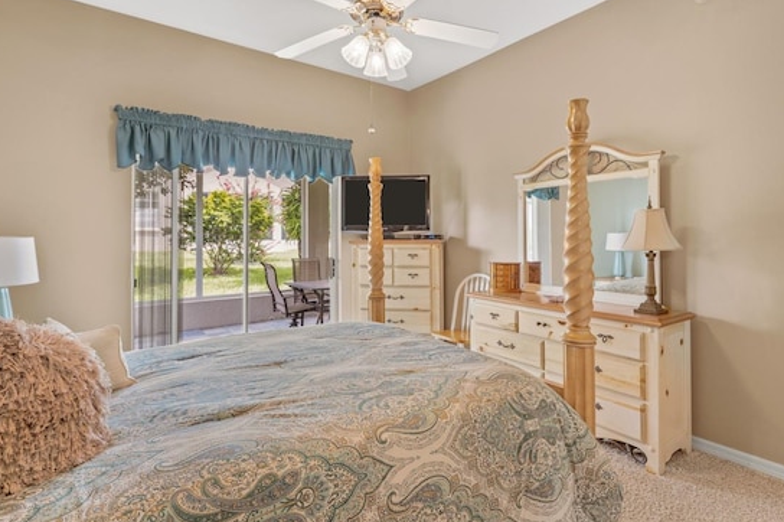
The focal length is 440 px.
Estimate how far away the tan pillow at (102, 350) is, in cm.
162.2
